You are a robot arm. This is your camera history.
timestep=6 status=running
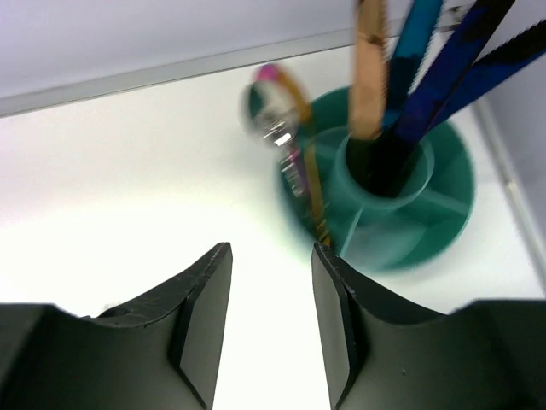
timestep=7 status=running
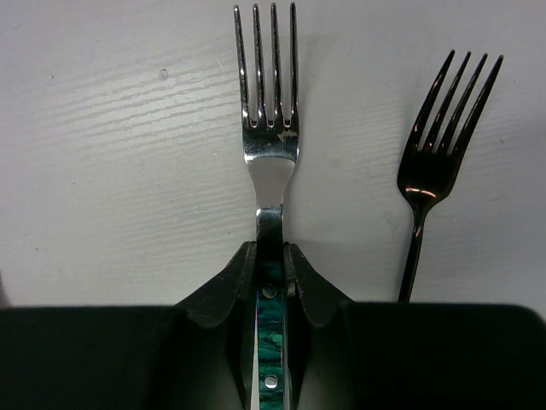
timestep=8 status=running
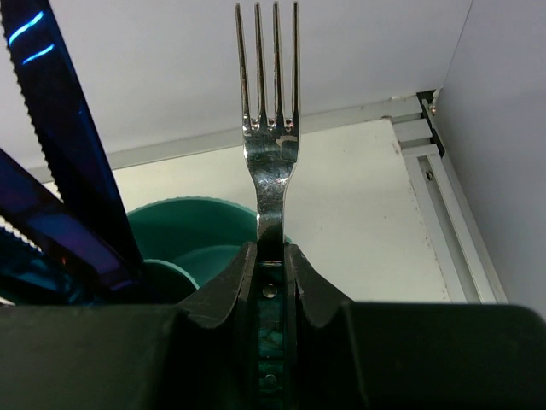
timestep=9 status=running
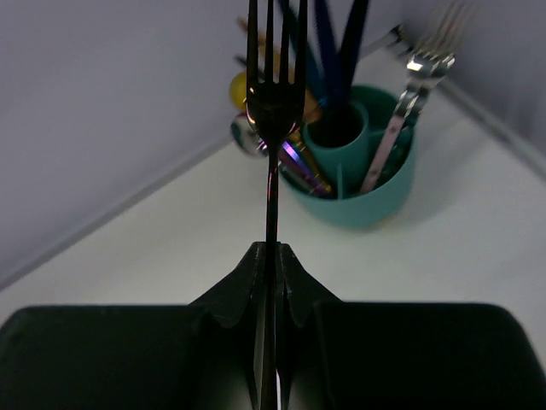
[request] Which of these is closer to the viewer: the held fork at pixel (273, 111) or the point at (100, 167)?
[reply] The held fork at pixel (273, 111)
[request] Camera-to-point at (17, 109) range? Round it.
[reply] Around 0.41 m
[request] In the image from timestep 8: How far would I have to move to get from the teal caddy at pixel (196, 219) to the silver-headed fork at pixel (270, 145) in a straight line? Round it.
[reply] Around 0.09 m
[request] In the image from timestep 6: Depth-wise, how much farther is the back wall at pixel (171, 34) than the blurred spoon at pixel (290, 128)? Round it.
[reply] Around 0.13 m
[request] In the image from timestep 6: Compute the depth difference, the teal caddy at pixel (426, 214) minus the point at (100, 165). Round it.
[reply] Around -0.08 m
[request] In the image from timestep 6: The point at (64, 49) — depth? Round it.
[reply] Around 0.34 m
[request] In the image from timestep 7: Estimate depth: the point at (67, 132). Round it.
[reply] Around 0.15 m
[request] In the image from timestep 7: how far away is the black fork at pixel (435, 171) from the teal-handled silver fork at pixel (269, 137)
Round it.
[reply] Around 0.07 m
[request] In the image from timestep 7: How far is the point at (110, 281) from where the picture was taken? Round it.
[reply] Around 0.17 m
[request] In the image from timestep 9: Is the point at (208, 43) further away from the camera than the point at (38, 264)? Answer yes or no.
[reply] No
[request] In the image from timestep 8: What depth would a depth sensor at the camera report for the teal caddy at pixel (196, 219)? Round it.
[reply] Around 0.21 m
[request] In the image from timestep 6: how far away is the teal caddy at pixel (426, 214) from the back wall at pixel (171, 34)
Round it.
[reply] Around 0.31 m
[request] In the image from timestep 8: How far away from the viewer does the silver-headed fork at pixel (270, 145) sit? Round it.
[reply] Around 0.14 m
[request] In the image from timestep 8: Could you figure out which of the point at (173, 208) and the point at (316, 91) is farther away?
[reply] The point at (316, 91)
